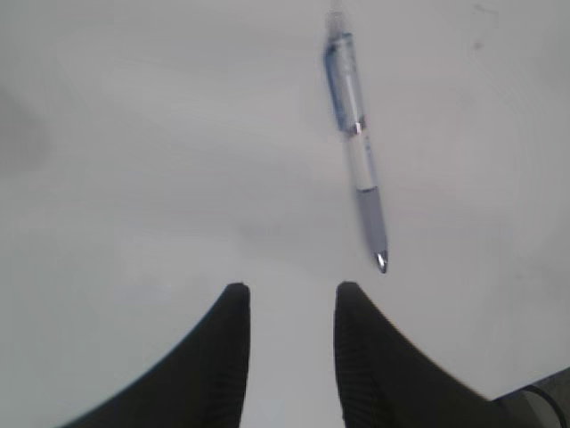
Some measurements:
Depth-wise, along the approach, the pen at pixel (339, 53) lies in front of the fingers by 5 in.
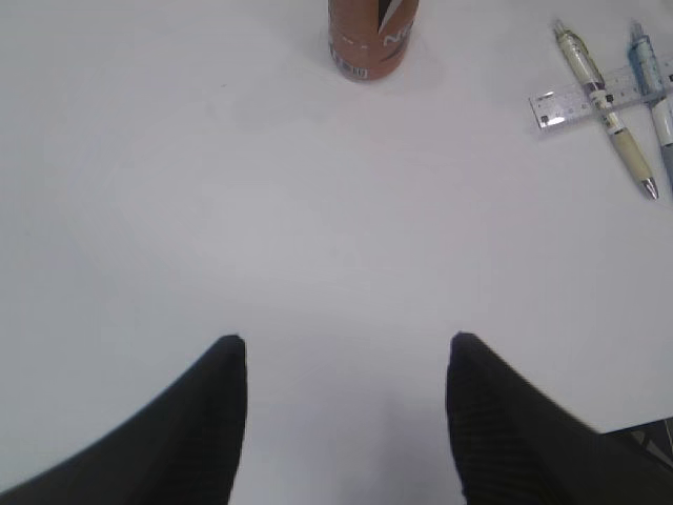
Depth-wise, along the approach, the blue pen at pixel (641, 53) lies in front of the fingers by 12 in.
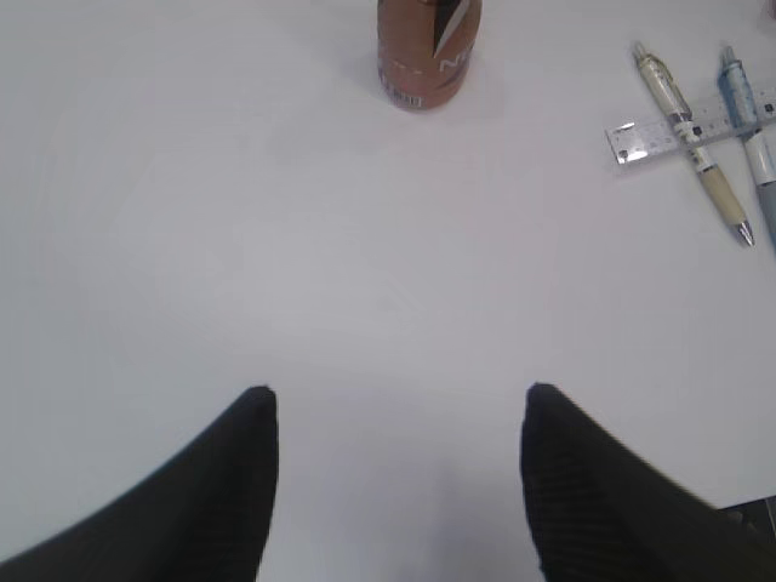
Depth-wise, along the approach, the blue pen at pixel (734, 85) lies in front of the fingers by 12 in.
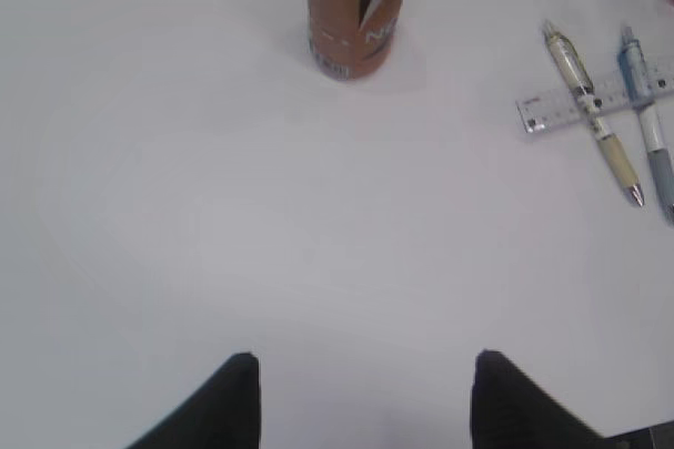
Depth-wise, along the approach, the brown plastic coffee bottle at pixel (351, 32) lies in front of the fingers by 9 in.
